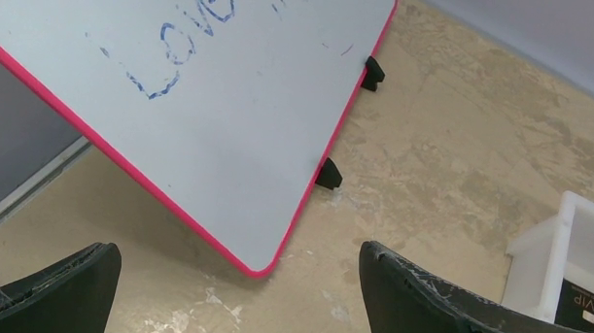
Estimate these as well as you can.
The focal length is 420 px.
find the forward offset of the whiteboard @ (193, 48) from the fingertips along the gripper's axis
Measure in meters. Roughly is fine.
0.19 meters.
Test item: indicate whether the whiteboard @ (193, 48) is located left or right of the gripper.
I'm going with left.
